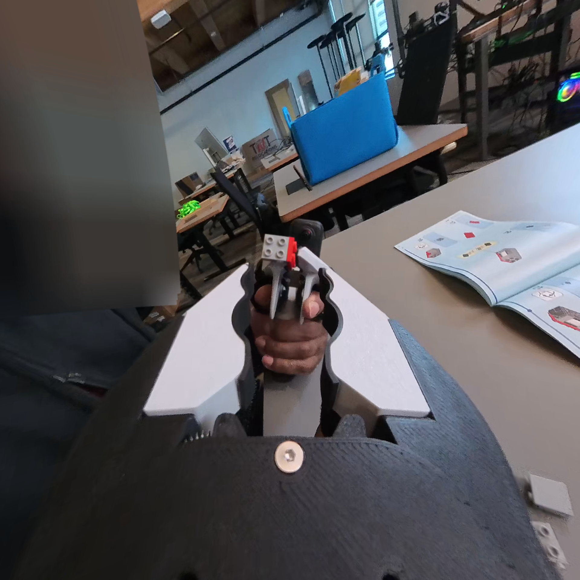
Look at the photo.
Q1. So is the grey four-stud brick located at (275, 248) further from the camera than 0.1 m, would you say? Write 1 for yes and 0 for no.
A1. 1

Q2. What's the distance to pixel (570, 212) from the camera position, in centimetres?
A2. 31.8 cm

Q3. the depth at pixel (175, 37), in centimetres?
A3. 445.4 cm

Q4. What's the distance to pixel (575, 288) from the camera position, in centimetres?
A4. 22.8 cm

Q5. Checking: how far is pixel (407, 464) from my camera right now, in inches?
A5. 2.0 in

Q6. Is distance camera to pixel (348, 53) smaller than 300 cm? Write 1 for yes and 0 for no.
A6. 0

